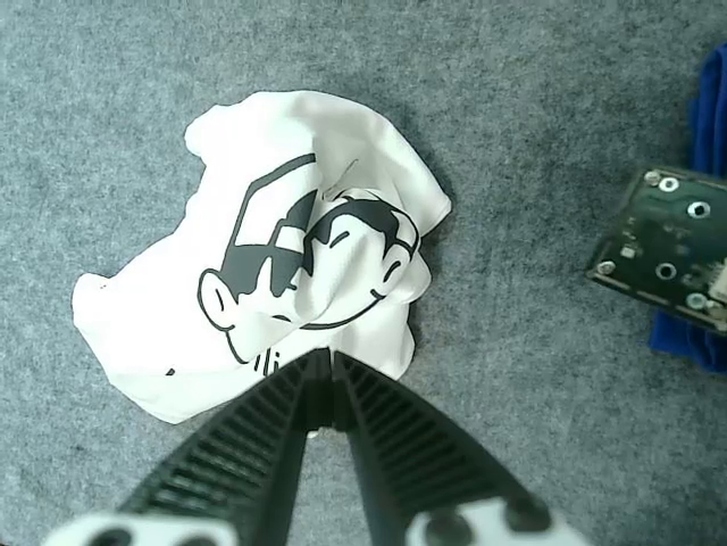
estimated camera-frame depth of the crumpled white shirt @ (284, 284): 19.3 centimetres
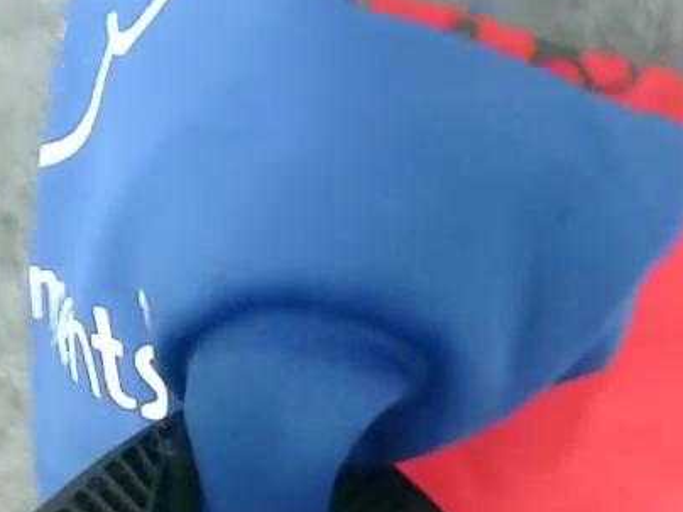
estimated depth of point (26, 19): 25.8 centimetres
